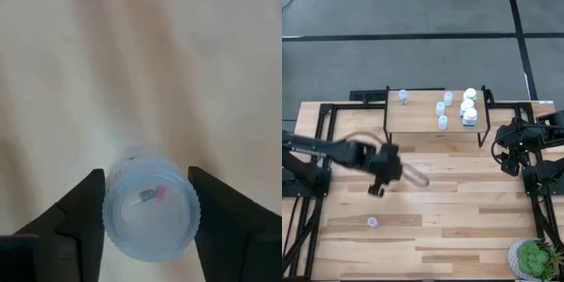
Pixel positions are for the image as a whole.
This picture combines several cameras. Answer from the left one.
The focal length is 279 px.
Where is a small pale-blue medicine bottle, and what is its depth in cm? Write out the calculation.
Location: (149, 208)
Endpoints: (103, 202), (200, 213)
Apparent size = √((200 − 103)² + (213 − 202)²) = 98 px
Physical size ≈ 3.0 cm
Distance from the camera = focal length × physical size ÷ apparent size = 279 × 3.0 ÷ 98 = 8.5 cm
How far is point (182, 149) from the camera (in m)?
0.24
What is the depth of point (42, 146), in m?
0.27
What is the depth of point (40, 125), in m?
0.27
